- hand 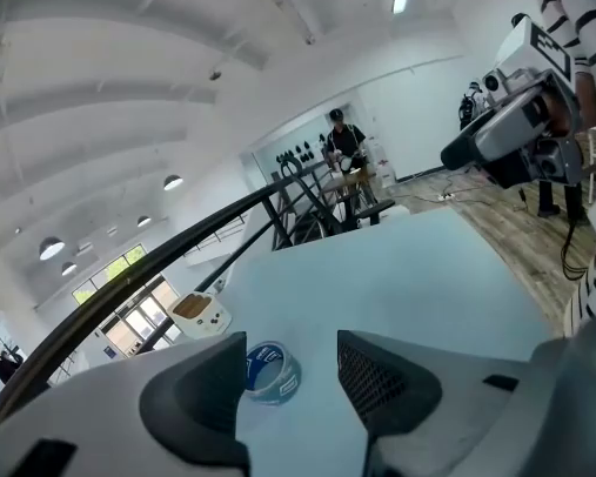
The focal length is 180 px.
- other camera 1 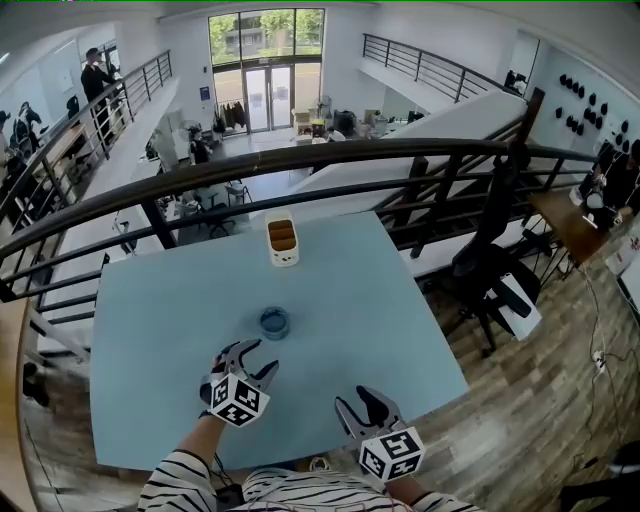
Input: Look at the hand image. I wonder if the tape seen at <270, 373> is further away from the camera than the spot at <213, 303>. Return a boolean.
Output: false
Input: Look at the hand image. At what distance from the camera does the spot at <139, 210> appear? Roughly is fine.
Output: 4.8 m
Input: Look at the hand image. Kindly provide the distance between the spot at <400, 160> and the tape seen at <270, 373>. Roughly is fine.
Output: 4.4 m
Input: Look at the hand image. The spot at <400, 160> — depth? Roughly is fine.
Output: 3.5 m
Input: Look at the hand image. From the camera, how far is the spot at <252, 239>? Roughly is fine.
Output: 1.1 m
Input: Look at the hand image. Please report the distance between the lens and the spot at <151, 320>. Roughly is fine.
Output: 4.8 m
